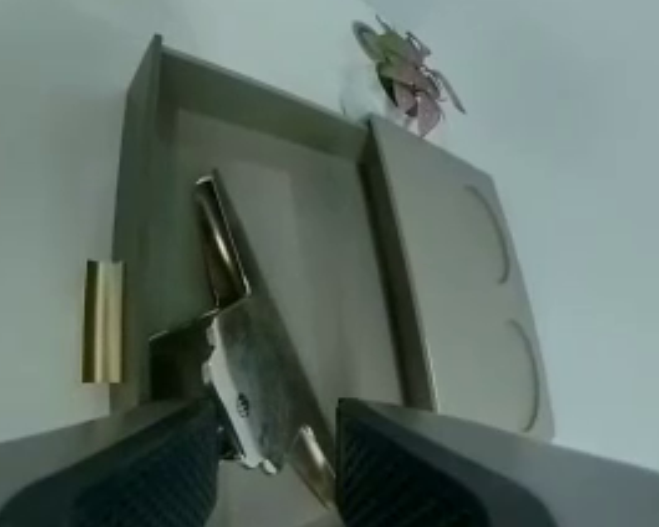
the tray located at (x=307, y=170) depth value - 232 millimetres
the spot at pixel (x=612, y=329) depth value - 277 millimetres
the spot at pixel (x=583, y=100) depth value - 306 millimetres
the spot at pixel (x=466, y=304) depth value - 241 millimetres
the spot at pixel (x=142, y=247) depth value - 116 millimetres
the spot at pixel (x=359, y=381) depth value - 218 millimetres
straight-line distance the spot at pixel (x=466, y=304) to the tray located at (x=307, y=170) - 134 millimetres
